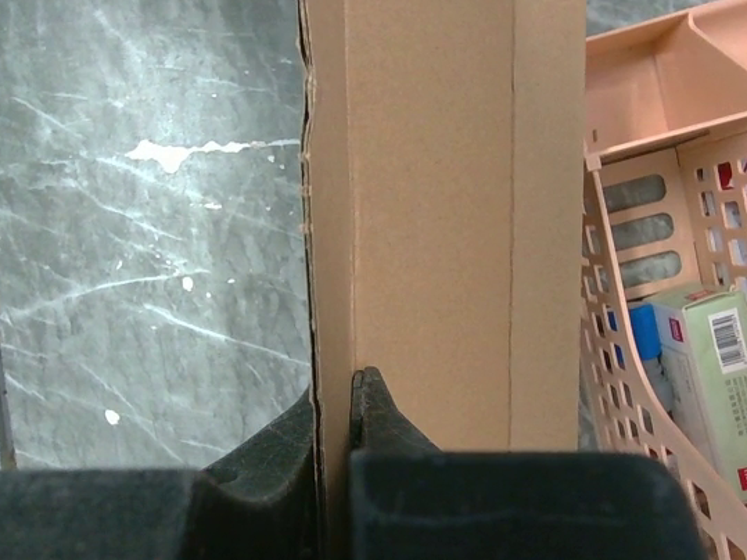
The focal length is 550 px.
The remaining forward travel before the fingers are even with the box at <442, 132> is 8.8 cm.
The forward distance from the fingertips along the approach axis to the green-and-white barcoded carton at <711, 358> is 7.8 cm.
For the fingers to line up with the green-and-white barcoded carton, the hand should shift 17.8 cm to the right.
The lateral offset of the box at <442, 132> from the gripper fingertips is 2.7 cm to the right.
